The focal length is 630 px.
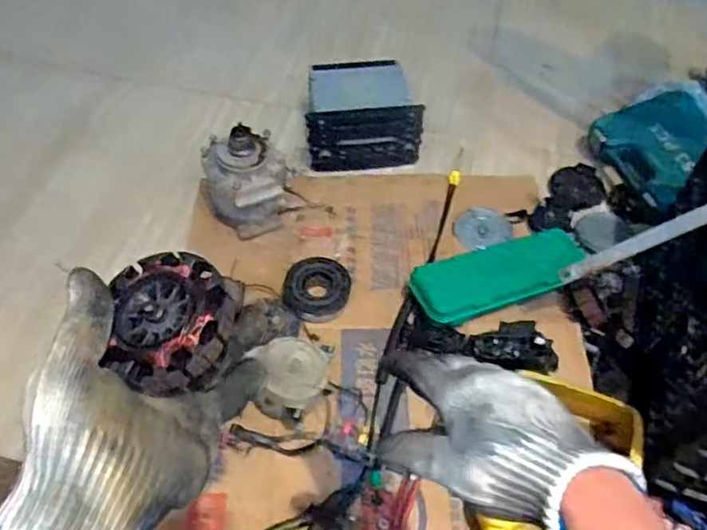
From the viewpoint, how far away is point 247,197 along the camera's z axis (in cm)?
102.6

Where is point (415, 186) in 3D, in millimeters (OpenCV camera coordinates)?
(116, -147, 1180)

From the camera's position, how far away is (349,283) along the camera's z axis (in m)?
1.006

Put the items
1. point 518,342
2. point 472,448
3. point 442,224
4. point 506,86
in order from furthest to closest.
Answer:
point 506,86
point 442,224
point 518,342
point 472,448

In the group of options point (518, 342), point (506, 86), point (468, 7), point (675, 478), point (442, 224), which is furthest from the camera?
point (468, 7)

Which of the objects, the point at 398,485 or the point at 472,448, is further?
the point at 398,485

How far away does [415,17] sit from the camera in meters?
1.548

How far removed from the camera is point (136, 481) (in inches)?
11.76

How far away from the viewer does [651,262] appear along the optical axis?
1.017 m

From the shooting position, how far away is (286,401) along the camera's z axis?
2.794ft

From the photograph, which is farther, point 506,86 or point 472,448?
point 506,86

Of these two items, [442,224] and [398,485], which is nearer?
[398,485]

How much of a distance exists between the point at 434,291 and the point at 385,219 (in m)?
0.228

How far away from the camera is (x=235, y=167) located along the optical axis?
101.9cm

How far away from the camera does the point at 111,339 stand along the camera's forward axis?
0.338 meters

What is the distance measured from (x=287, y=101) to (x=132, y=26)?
0.560 m

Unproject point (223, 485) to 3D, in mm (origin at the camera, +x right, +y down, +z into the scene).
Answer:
(-171, 290, 829)

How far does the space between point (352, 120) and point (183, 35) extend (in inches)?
25.21

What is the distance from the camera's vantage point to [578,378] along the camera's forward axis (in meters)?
0.892

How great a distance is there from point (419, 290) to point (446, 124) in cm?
46.8

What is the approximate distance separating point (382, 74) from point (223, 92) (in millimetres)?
371

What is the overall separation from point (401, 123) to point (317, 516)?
69.3cm

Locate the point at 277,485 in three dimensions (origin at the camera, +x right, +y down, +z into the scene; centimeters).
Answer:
(-10.1, 29.2, 83.5)
